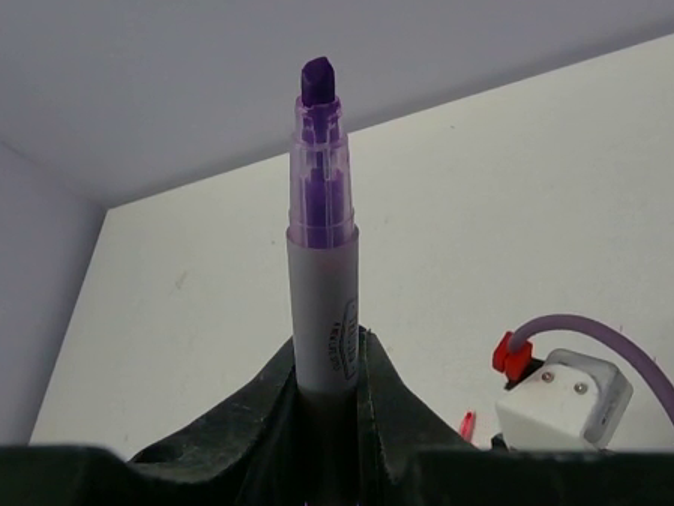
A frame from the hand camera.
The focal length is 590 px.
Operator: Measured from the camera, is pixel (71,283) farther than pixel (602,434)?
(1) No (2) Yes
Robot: (2) Yes
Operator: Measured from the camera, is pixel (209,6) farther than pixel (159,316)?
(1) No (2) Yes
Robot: (1) No
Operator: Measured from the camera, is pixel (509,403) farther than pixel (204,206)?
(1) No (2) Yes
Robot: (1) No
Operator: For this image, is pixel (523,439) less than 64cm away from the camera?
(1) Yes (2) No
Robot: (1) Yes
